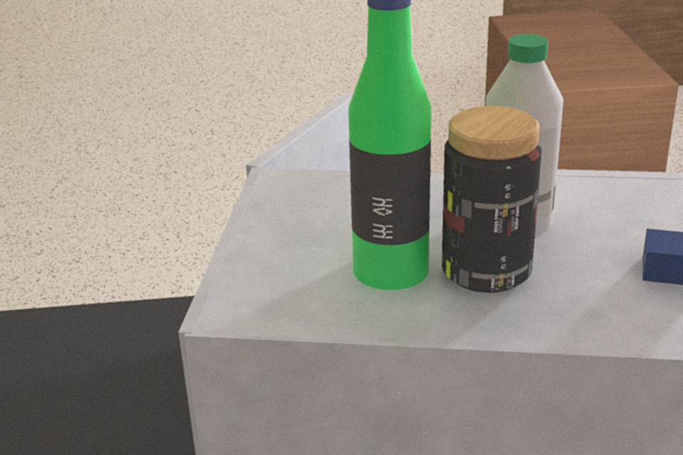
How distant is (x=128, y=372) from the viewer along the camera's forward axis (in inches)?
43.95

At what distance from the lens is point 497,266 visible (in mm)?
723

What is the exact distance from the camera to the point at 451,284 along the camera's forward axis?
2.470ft

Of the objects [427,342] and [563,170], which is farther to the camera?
[563,170]

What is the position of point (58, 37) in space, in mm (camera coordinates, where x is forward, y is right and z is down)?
(4640, -1338, -900)

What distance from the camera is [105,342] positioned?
116.7cm

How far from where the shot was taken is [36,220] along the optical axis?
3.100 m

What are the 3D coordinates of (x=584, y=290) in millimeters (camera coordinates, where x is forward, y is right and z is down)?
(740, 183, 48)

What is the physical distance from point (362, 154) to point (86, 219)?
253.0cm

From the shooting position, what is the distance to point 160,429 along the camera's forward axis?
103.0 cm

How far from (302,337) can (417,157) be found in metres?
0.152

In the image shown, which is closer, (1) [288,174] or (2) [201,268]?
(1) [288,174]

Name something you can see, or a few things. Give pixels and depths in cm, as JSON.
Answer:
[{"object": "jar", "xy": [490, 197], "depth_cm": 69.4}]

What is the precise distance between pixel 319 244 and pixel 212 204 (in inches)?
93.58

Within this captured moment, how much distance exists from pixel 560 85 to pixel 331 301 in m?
1.764

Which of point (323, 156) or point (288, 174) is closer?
point (288, 174)

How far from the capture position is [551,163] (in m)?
0.786

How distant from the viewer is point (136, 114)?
3.805 meters
